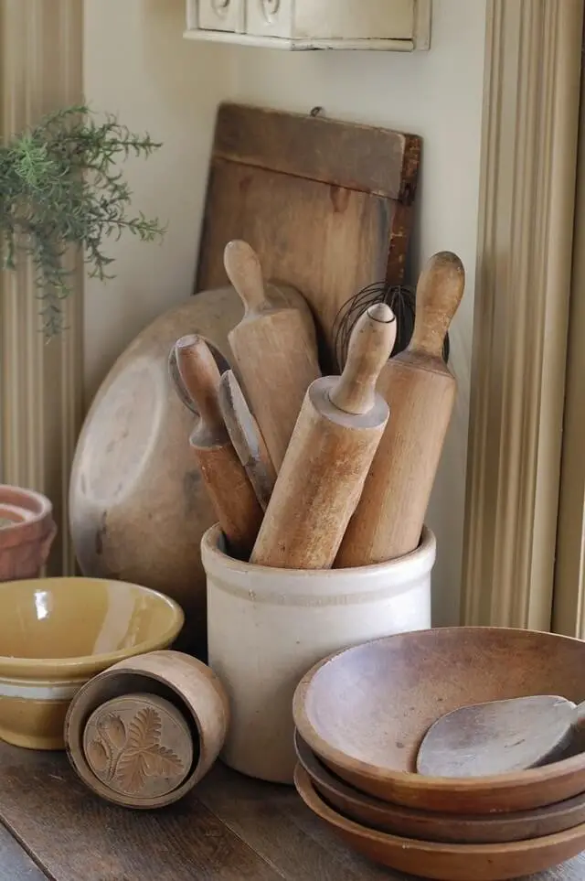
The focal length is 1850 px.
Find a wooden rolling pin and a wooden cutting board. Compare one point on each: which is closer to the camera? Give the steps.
Wooden rolling pin: pixel (409, 426), depth ≈ 158.8 cm
Wooden cutting board: pixel (310, 204), depth ≈ 182.3 cm
Compare the depths: 158.8 < 182.3
Closer: wooden rolling pin
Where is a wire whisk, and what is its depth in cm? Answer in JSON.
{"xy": [363, 303], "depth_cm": 175.3}
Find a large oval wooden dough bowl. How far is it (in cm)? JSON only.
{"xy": [149, 468], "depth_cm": 181.8}
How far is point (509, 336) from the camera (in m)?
1.645
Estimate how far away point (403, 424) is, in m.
1.588
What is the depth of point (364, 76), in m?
1.780
